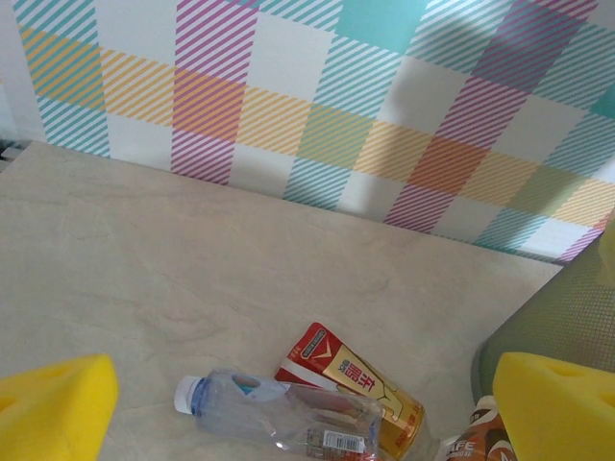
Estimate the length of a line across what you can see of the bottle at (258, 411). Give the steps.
Physical size ≈ 17.9 cm
Edge pixels: (175, 395), (377, 435)
Apparent size = √((377 − 175)² + (435 − 395)²) = 206 px
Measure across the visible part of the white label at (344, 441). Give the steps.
Physical size ≈ 3.1 cm
Edge pixels: (324, 438), (364, 445)
Apparent size = √((364 − 324)² + (445 − 438)²) = 41 px
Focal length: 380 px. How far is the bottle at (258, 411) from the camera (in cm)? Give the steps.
Depth = focal length × physical size / apparent size = 380 × 17.9 / 206 = 33.0 cm
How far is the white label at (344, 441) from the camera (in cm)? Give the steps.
Depth = focal length × physical size / apparent size = 380 × 3.1 / 41 = 28.7 cm
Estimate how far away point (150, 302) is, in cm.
42.1
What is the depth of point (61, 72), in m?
0.465
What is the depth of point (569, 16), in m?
0.410
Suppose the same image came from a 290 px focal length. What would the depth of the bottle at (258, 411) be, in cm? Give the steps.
Depth = focal length × physical size / apparent size = 290 × 17.9 / 206 = 25.2 cm
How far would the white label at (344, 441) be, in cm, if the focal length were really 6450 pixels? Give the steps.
Depth = focal length × physical size / apparent size = 6450 × 3.1 / 41 = 487.7 cm
